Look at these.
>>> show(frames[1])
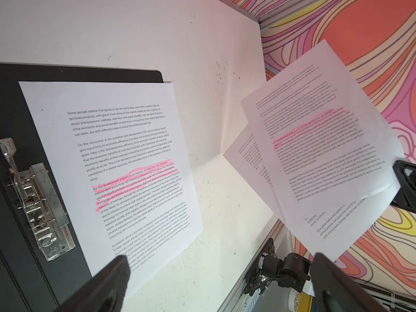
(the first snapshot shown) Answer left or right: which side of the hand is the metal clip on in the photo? Left.
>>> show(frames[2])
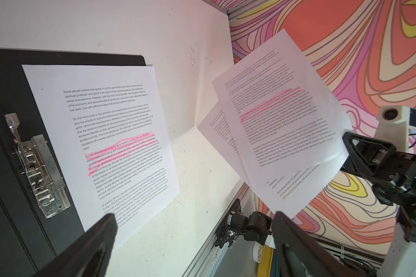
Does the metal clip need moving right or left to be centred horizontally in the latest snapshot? Right.
